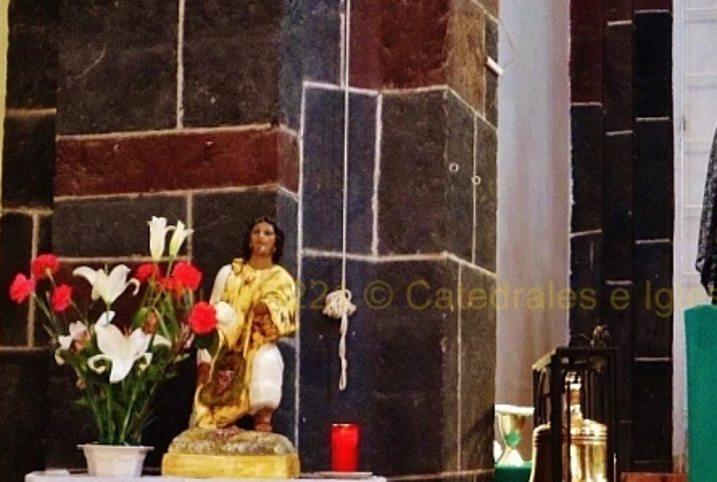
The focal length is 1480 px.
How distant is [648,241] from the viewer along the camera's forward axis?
7.21 metres

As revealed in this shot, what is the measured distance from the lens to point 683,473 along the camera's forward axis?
6.84 m

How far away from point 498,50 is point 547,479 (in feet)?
5.54

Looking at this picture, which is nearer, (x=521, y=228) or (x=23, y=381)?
(x=23, y=381)

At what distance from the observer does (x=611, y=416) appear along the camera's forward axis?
4.24 metres

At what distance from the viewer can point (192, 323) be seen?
3.73 m

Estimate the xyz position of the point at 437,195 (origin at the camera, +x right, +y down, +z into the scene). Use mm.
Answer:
(245, -140, 4589)

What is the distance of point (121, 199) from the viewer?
175 inches

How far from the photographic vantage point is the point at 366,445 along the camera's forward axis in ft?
14.8

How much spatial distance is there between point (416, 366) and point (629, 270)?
9.52ft

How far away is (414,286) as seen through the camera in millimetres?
4563

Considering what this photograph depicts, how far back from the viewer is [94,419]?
4342mm

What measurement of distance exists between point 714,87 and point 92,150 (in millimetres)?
3802

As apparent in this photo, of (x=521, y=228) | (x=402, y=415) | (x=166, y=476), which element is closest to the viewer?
(x=166, y=476)

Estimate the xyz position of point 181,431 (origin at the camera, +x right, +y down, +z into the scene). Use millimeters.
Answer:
(-519, 558, 4351)

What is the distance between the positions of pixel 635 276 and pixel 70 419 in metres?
3.58

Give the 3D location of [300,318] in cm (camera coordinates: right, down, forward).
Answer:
(-18, 23, 449)

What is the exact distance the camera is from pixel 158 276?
3.95 metres

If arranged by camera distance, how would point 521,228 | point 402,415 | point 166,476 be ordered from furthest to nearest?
point 521,228 → point 402,415 → point 166,476

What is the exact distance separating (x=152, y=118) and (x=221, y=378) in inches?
36.1

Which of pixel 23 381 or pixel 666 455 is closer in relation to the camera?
pixel 23 381

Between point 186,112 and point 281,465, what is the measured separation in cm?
117
